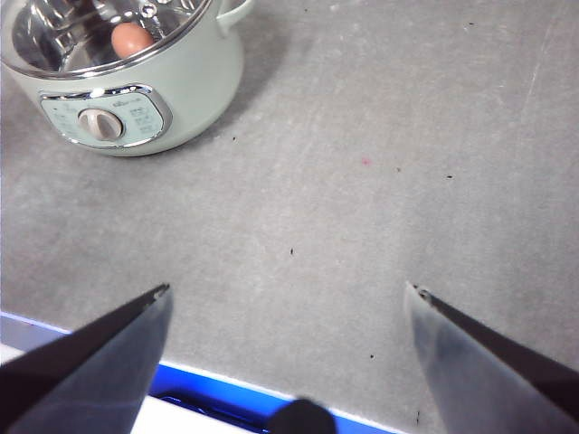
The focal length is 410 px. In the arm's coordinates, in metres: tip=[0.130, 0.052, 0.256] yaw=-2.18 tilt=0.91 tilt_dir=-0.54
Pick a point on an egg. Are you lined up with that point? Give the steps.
Egg: at (129, 38)
Going straight down, the gripper lands at: (318, 394)
Gap right in the picture ≈ -0.200 m
Gap up in the picture ≈ 0.353 m
Picture right, in the arm's axes = (cos(yaw), sin(yaw)) = (cos(-2.18), sin(-2.18)) = (-0.572, -0.820)
Picture up, in the arm's axes = (-sin(yaw), cos(yaw)) = (0.820, -0.572)
Move = gap right × picture right + gap up × picture up = -0.200 × (-0.572, -0.820) + 0.353 × (0.820, -0.572) = (0.404, -0.038) m
Target = tip + move = (0.130, 0.052) + (0.404, -0.038) = (0.534, 0.014) m
Distance to move = √(0.404² + (-0.038)²) = 0.406 m
Lined up (within 0.02 m)? 0.406 ≥ 0.02, so no
